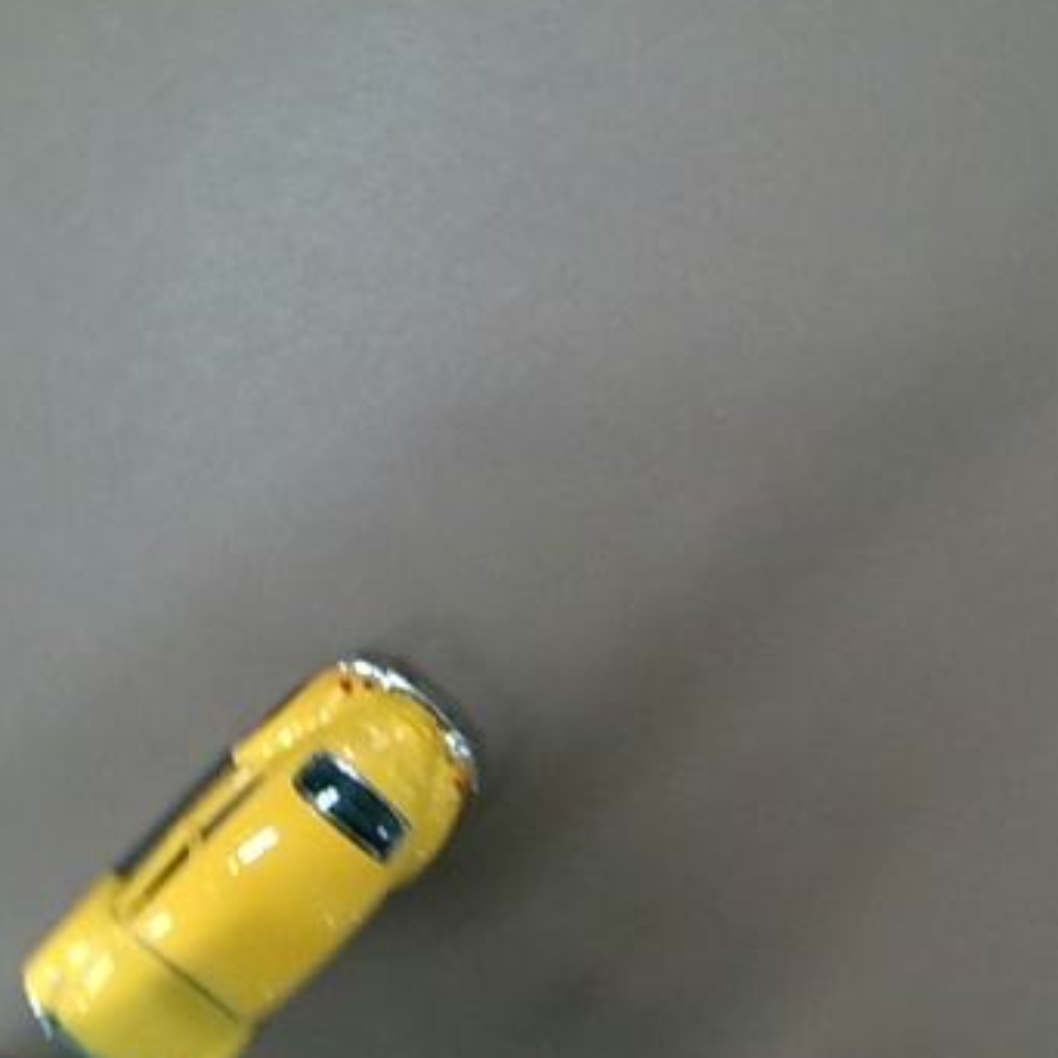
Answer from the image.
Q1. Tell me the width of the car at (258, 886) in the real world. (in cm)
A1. 4.4 cm

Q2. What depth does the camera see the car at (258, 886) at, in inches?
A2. 9.3 in

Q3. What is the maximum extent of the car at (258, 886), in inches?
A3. 4.0 in

